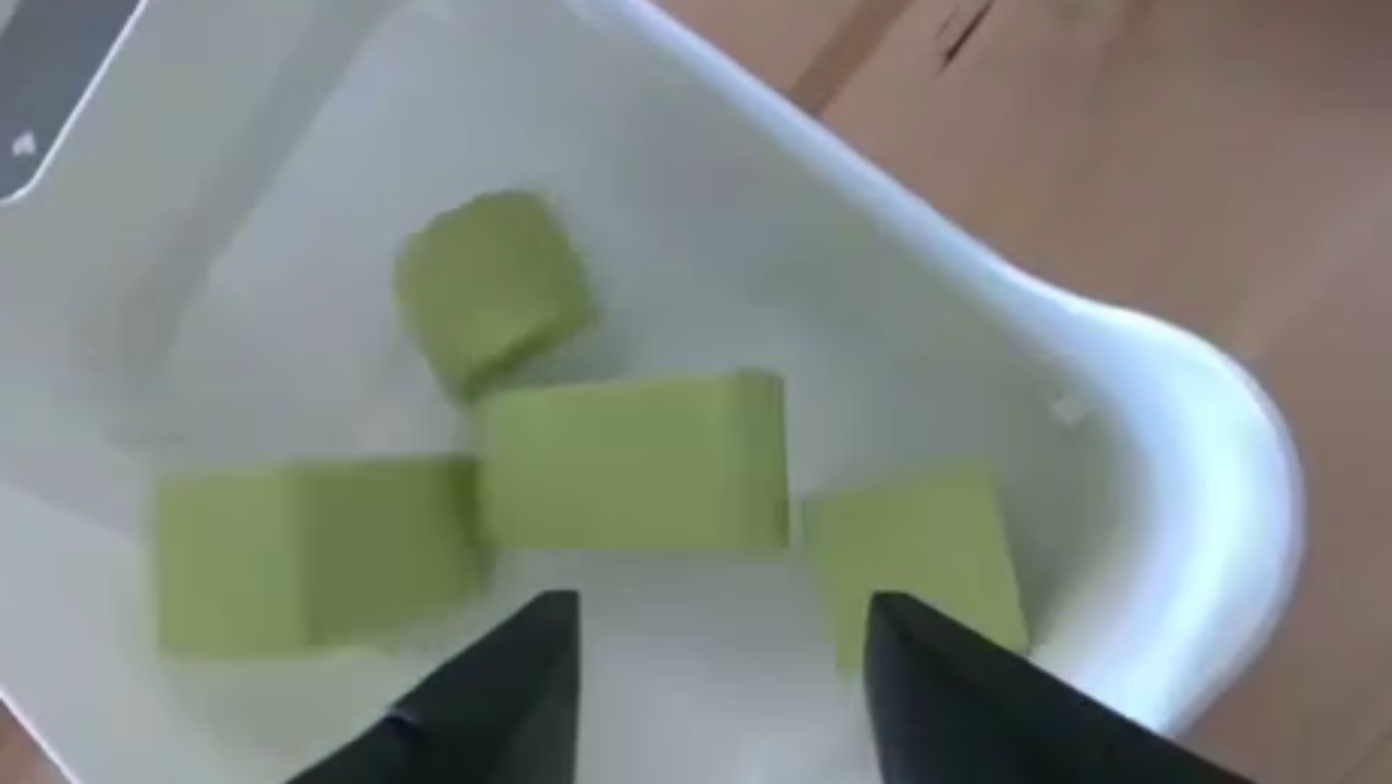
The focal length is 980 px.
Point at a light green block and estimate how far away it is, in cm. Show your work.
Pixel: (316, 552)
Opposite edges: (309, 465), (328, 642)
Size in the image = √((328 − 309)² + (642 − 465)²) = 178 px
Real size ≈ 2.9 cm
Depth = focal length × real size / size in the image = 980 × 2.9 / 178 = 16.0 cm
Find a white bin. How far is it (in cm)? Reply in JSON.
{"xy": [86, 331], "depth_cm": 20.9}
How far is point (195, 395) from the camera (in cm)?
22.2
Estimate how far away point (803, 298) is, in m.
0.185
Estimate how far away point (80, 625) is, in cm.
16.8
